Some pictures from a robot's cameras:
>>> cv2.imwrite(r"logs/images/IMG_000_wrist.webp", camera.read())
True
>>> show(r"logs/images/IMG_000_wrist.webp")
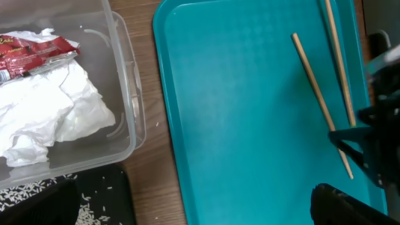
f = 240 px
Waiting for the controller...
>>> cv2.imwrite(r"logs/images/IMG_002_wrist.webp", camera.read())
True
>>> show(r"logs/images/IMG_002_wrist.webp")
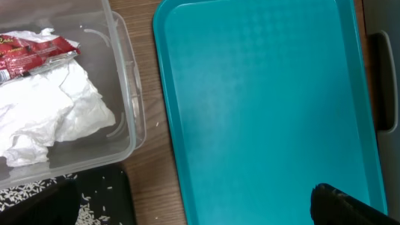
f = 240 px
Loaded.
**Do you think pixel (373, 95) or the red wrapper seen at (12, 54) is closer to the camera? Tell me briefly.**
The nearer one is the red wrapper seen at (12, 54).

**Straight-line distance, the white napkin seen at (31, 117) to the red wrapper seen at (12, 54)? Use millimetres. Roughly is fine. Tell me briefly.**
roughly 78 millimeters

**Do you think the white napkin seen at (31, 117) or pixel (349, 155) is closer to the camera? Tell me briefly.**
The white napkin seen at (31, 117) is nearer.

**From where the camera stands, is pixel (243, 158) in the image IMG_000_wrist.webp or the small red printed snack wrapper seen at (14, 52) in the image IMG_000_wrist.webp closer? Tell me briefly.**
Closer: the small red printed snack wrapper seen at (14, 52) in the image IMG_000_wrist.webp

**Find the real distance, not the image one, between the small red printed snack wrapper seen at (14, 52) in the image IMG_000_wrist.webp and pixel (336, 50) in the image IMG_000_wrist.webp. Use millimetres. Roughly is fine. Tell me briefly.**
Around 434 millimeters, point to point.

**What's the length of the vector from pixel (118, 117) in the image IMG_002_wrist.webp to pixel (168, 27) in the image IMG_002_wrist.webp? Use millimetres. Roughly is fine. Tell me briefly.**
About 143 millimeters.

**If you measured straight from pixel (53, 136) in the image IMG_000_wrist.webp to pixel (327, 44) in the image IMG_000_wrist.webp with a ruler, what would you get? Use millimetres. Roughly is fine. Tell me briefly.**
Straight line: 405 millimeters.

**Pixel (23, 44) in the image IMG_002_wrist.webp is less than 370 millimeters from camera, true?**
Yes

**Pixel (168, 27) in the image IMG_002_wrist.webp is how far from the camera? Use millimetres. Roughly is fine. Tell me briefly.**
Somewhere near 339 millimeters.

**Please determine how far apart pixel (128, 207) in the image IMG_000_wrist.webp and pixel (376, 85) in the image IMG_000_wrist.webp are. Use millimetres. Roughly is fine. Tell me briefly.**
Straight line: 321 millimeters.

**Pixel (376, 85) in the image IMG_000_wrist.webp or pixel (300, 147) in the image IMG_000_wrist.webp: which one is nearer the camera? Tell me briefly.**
That's pixel (376, 85) in the image IMG_000_wrist.webp.

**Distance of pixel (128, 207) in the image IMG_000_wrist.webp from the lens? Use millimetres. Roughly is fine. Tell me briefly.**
Close to 330 millimeters.

